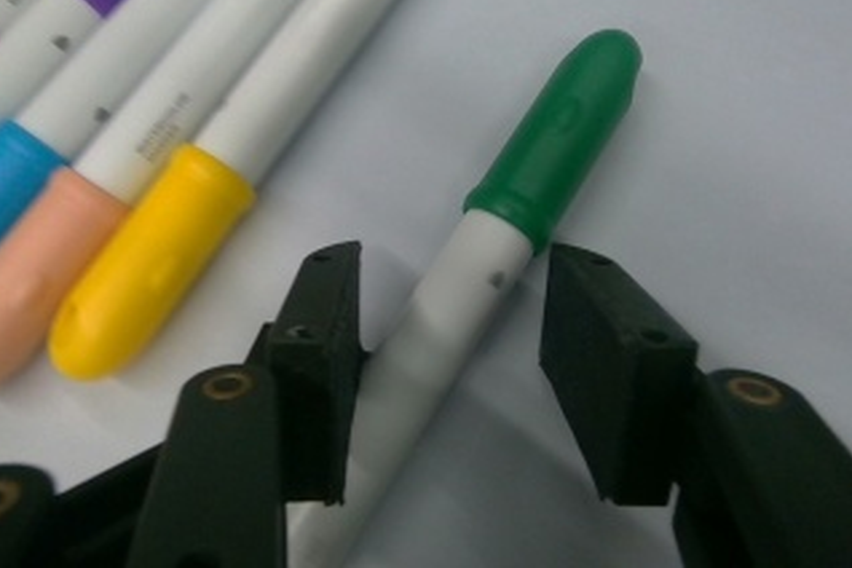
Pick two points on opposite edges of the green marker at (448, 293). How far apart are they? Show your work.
True span ≈ 1.4 cm
Edges: (425, 279), (489, 317)
Span in pixels = √((489 - 425)² + (317 - 279)²) = 74 px
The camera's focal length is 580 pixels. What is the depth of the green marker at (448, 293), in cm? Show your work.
Distance from the camera = focal length × true span / span in pixels = 580 × 1.4 / 74 = 11.0 cm
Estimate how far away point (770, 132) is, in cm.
12.1
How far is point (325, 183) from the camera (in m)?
0.12
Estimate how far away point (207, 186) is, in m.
0.11
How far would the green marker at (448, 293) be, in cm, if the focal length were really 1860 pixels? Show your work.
Distance from the camera = focal length × true span / span in pixels = 1860 × 1.4 / 74 = 35.2 cm
